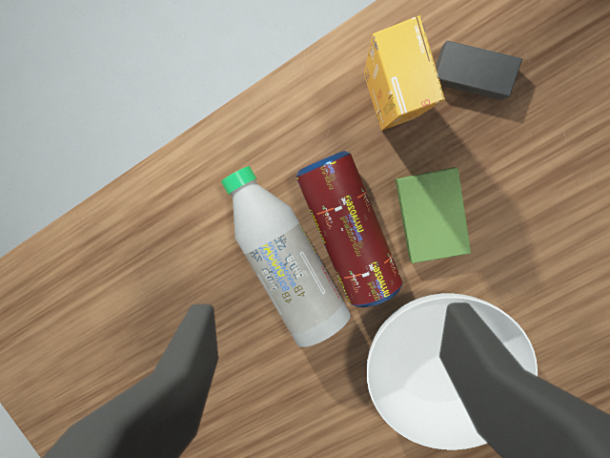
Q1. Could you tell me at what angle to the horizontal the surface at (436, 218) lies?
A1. 0 degrees.

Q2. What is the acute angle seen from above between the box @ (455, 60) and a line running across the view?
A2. 14 degrees.

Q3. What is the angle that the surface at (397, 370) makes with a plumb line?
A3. 90 degrees.

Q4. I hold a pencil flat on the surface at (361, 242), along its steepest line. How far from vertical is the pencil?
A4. 76 degrees.

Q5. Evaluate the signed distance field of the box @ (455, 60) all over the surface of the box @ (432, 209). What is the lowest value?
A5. 7 centimeters.

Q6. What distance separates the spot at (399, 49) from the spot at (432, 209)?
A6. 16 centimeters.

